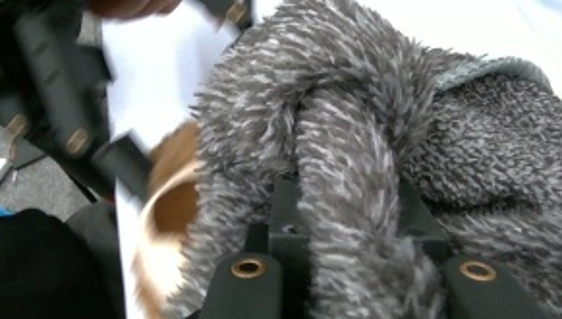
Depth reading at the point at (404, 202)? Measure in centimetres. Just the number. 9.2
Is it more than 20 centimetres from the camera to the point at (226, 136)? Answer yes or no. no
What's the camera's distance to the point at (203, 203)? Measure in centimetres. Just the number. 11.0
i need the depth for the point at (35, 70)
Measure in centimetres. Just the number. 15.3
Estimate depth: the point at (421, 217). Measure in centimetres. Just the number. 8.6
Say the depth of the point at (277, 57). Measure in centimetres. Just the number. 9.4
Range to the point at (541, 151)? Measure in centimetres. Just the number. 10.2
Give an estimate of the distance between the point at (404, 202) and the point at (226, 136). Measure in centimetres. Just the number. 4.4
